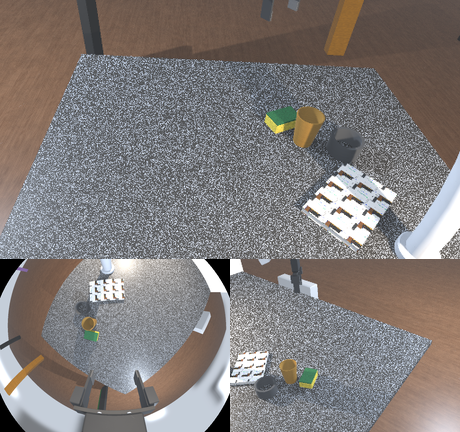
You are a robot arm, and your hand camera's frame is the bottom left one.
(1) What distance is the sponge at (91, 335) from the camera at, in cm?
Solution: 46.8 cm
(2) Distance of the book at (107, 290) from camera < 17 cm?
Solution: no
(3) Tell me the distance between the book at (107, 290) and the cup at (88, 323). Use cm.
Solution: 23.8 cm
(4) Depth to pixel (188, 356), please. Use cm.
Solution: 130.9 cm
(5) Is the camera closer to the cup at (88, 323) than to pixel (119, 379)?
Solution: yes
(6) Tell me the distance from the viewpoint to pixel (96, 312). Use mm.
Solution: 448 mm
